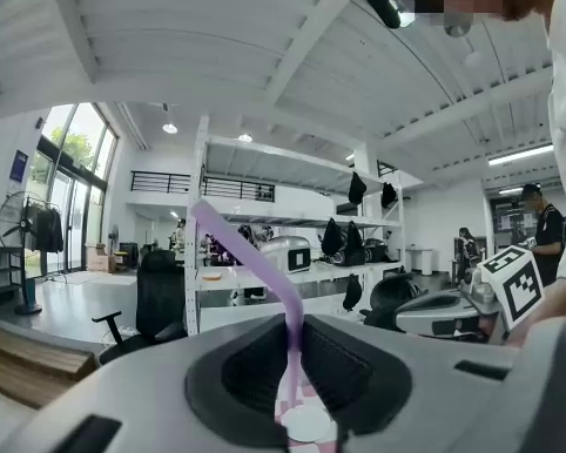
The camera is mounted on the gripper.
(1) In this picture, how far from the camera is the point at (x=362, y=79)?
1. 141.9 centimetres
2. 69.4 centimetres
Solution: 1
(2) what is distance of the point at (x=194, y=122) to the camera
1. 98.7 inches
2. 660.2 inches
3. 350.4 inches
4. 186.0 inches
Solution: 4
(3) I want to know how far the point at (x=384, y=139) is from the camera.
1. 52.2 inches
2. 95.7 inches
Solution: 2
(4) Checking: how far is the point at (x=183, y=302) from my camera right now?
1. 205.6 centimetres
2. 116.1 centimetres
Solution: 2
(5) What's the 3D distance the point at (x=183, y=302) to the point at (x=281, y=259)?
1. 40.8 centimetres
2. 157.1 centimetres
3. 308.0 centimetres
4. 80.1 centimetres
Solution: 4
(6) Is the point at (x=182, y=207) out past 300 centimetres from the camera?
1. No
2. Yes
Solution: 2
